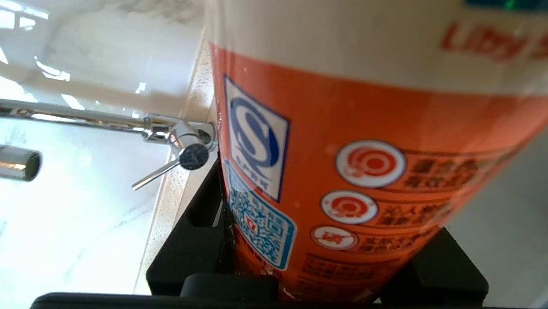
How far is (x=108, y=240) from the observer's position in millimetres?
550

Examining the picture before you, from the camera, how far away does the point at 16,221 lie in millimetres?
445

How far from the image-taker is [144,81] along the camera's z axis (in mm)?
437

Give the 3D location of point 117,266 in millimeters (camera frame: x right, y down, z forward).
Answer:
(-337, 231, 590)

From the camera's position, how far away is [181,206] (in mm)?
578

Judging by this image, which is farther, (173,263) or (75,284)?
(75,284)

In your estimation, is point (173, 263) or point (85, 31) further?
point (85, 31)

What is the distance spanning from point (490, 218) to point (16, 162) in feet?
1.615

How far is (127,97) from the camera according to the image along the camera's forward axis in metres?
0.438

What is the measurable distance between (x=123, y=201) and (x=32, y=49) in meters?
0.281

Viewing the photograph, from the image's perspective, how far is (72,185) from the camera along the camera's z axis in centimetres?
46.3

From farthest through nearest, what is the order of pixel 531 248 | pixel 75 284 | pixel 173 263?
pixel 75 284 → pixel 531 248 → pixel 173 263

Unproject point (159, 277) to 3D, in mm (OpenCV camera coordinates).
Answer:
(-30, 31, 72)

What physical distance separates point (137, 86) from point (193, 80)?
0.285 feet

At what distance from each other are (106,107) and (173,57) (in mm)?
129

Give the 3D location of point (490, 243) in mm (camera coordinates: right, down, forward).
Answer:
(275, 110, 352)

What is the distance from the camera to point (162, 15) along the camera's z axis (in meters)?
0.410

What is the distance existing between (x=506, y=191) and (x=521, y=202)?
19 mm

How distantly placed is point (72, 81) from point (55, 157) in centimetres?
12.5

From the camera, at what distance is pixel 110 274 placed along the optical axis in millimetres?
591

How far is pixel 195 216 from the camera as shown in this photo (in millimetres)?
93

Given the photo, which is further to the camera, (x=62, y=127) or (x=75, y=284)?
(x=75, y=284)

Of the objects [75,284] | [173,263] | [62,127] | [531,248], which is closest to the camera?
[173,263]
